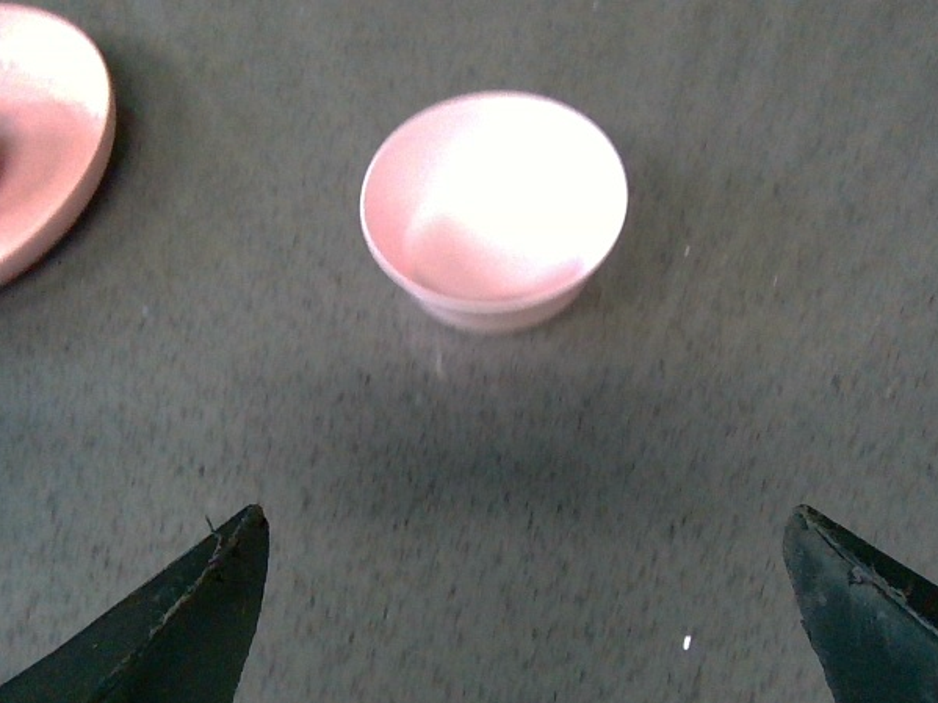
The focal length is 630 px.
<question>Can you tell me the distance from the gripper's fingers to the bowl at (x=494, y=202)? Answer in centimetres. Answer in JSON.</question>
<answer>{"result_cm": 25.7}</answer>
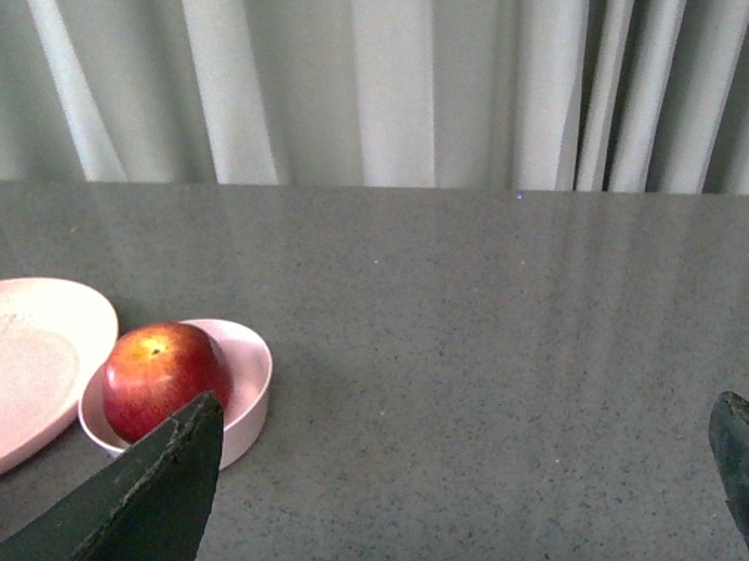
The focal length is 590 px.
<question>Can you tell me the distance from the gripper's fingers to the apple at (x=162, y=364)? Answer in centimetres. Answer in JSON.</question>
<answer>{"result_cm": 30.0}</answer>
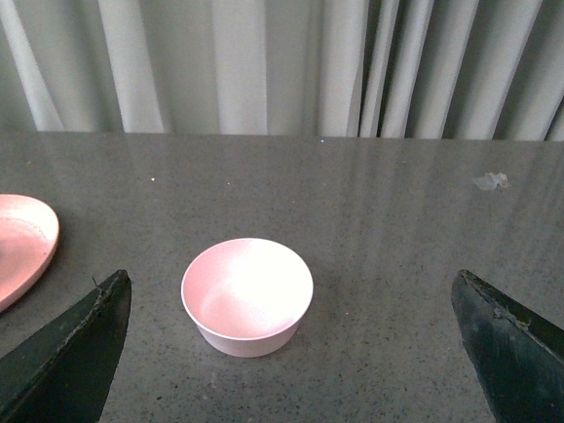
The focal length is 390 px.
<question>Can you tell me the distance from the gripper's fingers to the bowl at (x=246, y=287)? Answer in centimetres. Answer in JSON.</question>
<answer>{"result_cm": 32.1}</answer>
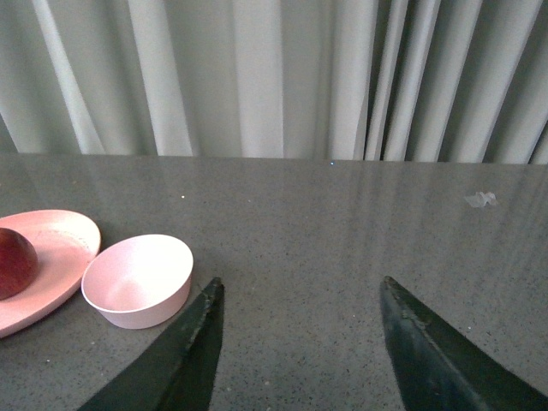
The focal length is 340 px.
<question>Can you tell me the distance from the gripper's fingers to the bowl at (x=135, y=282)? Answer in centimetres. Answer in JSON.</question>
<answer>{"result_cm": 36.6}</answer>
